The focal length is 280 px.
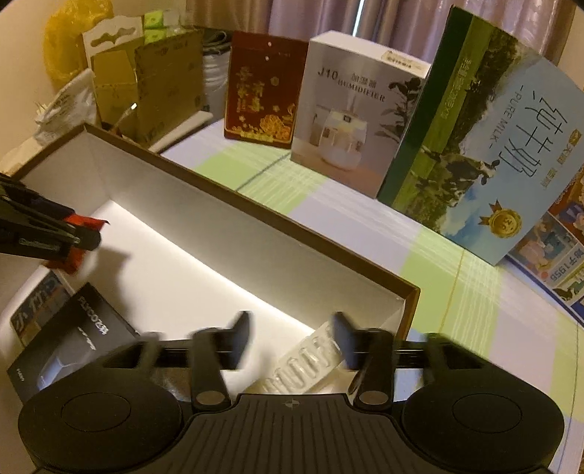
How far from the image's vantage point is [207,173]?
352mm

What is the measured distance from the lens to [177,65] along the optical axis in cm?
85.0

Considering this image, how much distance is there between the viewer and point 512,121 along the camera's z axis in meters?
0.194

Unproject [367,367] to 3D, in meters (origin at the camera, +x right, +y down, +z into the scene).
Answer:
(0.021, 0.036, 0.069)

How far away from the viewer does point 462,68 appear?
0.192m

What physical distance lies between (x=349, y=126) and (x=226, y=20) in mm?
1438

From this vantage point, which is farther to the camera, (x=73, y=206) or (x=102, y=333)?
(x=73, y=206)

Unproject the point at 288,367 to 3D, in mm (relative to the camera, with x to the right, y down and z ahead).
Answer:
(-2, 87, 172)

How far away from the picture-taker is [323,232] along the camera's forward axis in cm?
31.3

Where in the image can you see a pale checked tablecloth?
(459, 292)

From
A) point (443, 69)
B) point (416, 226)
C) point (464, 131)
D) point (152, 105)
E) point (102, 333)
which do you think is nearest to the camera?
point (102, 333)

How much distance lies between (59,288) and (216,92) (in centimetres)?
126.3

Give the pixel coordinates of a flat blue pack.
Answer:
(32, 310)

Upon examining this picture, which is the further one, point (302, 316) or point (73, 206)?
point (73, 206)

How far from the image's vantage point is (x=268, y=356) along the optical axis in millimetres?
215

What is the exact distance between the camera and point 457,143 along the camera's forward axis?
0.813ft

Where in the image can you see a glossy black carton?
(65, 350)

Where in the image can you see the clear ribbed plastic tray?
(310, 361)

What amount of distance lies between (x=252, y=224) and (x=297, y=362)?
0.316 feet

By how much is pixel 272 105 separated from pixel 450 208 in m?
0.268

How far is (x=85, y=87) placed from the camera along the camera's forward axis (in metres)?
0.620
